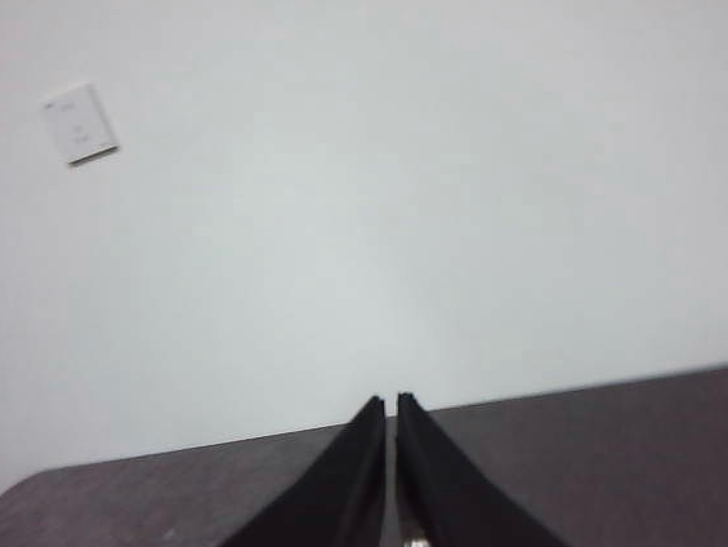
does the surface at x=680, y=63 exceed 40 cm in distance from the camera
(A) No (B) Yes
(B)

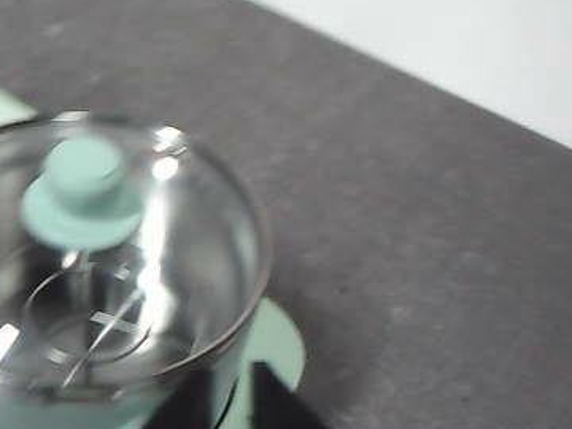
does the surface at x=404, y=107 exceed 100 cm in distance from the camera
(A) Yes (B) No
(B)

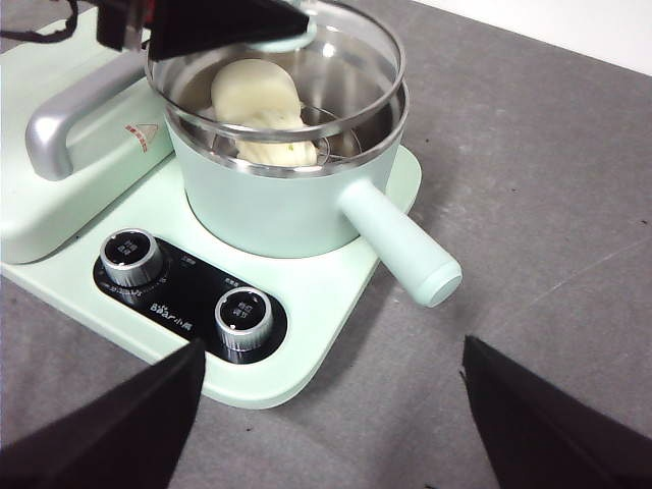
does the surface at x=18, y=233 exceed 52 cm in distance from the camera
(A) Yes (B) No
(B)

